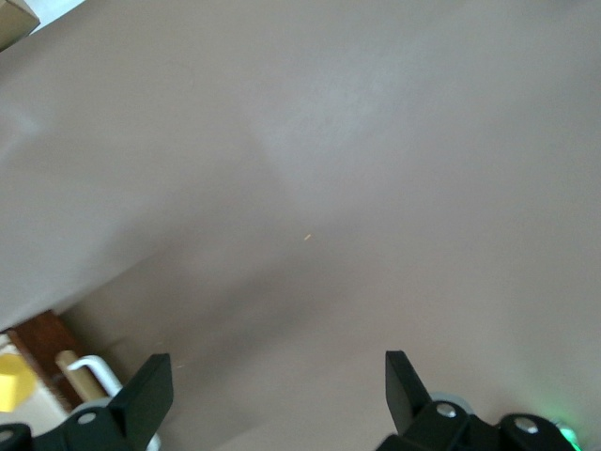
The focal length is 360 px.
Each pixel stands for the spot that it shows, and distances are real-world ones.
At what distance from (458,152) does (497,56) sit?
15.4 centimetres

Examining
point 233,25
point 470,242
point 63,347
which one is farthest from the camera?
point 470,242

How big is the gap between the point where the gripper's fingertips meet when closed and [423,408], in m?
0.071

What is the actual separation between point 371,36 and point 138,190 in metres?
0.435

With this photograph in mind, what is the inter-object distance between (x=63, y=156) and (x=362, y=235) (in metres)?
0.495

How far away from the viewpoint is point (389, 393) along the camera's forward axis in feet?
0.468

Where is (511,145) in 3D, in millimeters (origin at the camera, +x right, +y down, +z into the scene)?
(330, -130, 572)

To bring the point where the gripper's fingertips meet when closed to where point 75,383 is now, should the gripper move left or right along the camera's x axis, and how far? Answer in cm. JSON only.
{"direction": "left", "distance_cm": 28.4}

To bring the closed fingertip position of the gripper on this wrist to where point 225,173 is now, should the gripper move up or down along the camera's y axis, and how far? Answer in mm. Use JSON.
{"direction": "up", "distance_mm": 145}

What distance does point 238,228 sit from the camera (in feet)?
1.939

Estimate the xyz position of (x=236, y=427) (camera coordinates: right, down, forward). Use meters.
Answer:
(-0.119, 0.358, 0.643)

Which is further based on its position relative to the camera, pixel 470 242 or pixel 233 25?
pixel 470 242

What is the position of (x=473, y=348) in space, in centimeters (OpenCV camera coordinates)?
(29.4, 20.9, 62.1)

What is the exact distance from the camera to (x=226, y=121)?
566 millimetres

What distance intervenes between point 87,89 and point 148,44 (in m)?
0.119

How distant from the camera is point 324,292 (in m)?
0.607

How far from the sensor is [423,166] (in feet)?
1.893

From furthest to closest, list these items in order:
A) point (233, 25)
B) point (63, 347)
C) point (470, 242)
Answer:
point (470, 242) > point (233, 25) > point (63, 347)

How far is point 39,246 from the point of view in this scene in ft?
1.938

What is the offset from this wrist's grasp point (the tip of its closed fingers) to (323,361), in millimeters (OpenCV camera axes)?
(46, 171, 461)

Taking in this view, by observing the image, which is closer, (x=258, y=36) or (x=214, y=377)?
(x=258, y=36)

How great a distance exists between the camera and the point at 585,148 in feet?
1.876

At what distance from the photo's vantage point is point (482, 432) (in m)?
0.102

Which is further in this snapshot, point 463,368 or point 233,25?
point 463,368

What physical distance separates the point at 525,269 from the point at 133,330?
2.190ft

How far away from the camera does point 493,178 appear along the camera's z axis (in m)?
0.579

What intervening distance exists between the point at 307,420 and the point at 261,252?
1.033ft
